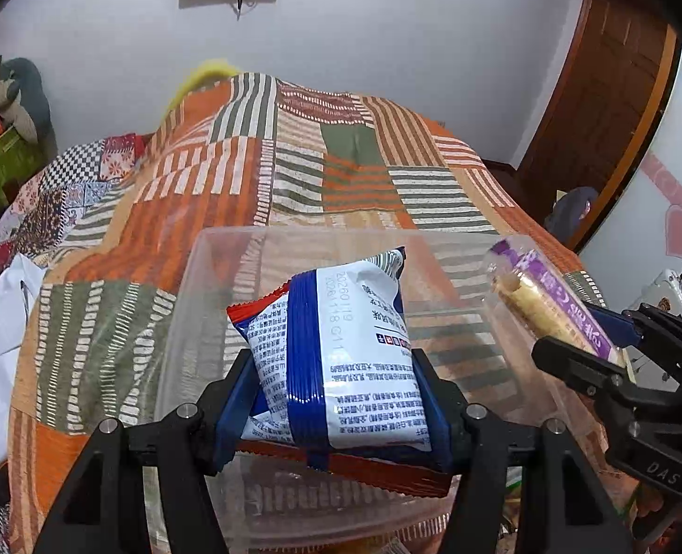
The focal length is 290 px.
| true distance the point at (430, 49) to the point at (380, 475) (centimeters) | 166.4 |
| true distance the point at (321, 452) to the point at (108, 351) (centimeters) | 16.4 |
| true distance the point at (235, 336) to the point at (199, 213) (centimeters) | 17.4 |
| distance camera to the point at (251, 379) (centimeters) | 9.4 |
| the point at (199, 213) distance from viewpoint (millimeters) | 290 |
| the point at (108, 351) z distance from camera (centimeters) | 14.2 |
